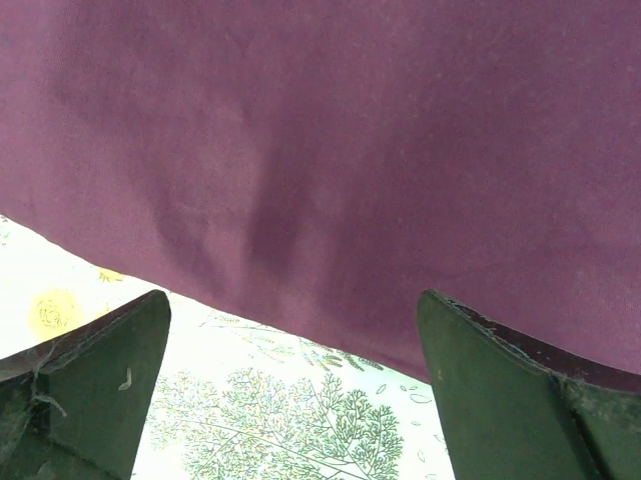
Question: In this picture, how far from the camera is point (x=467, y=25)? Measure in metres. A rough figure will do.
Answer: I'd estimate 0.22 m.

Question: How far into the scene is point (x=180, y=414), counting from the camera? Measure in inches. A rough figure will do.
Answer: Approximately 10 in.

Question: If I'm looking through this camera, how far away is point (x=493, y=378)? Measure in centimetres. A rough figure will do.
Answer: It's about 9 cm away.

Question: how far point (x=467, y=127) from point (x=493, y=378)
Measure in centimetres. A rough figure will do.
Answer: Approximately 16 cm.

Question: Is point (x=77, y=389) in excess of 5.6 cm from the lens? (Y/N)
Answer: Y

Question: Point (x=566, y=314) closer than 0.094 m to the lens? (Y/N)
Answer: N

